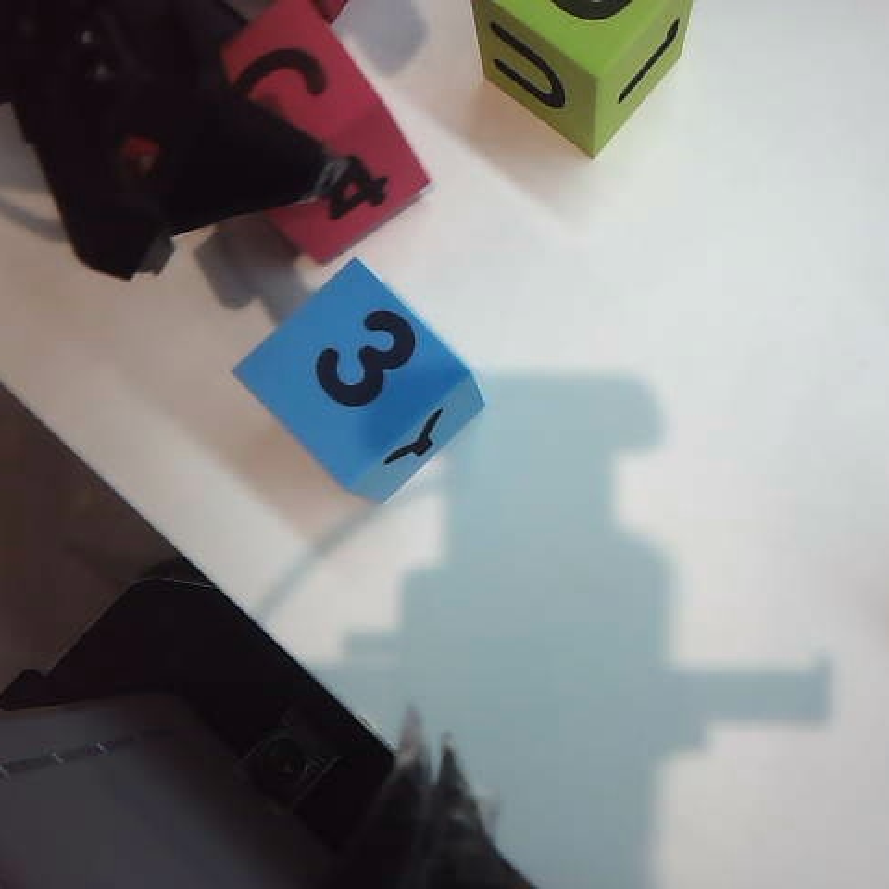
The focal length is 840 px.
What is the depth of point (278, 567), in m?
0.289
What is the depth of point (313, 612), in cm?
28.6
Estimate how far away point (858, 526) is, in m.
0.281
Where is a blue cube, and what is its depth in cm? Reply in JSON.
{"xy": [354, 375], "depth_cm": 24.5}
